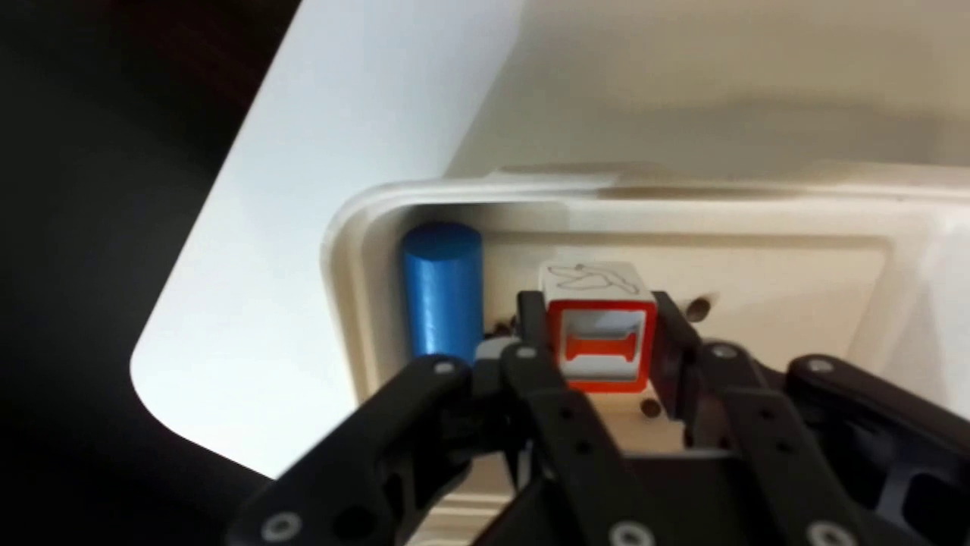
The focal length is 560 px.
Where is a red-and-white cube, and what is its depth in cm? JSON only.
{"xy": [599, 282], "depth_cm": 16.3}
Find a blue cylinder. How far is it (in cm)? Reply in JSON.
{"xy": [445, 295], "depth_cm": 19.6}
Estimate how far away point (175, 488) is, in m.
0.701
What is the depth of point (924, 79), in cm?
17.9
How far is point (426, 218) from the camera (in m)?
0.204
